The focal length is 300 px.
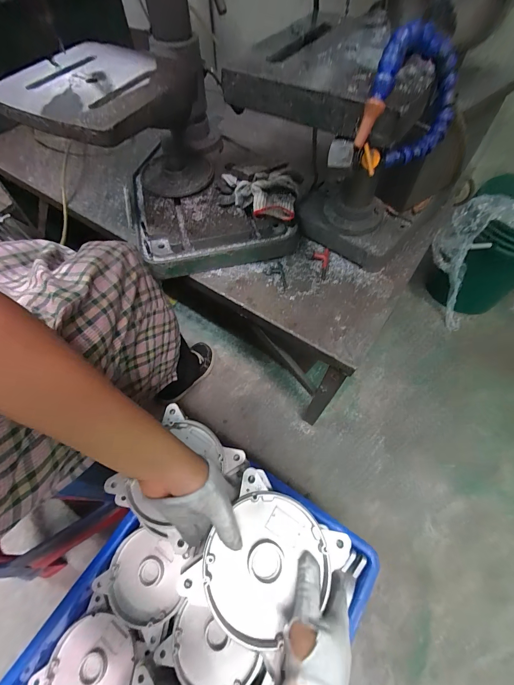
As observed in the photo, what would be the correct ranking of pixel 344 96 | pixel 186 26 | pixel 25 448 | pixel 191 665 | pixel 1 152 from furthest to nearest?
pixel 1 152, pixel 186 26, pixel 191 665, pixel 25 448, pixel 344 96

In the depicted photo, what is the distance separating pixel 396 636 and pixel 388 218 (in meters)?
0.937

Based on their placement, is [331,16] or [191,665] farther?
[191,665]

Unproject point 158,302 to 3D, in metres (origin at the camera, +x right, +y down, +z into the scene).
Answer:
(-0.200, -0.081, 0.606)

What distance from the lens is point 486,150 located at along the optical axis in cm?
98.8

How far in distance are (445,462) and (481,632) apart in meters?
0.371

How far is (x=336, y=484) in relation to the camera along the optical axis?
2.857ft

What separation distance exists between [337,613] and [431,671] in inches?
25.73

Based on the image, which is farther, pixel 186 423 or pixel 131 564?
pixel 131 564

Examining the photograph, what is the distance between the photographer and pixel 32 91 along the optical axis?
472 mm

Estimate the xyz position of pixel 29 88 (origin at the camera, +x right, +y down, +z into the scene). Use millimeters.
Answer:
(-365, -409, 478)

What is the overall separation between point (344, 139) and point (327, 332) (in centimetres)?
31.4

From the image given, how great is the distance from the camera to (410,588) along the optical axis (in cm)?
73.2

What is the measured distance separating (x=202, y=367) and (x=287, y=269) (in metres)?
0.478

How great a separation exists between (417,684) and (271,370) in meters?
0.809

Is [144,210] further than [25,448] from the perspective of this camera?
Yes

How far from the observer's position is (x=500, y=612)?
698 millimetres

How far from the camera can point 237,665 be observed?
45.7 centimetres

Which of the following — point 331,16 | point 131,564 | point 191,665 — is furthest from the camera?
point 131,564

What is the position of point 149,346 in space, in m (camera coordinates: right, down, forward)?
(-0.220, 0.008, 0.610)

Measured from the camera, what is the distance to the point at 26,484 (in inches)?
12.41

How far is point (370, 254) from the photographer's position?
1.932 ft

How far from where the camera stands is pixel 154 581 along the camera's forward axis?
512 mm
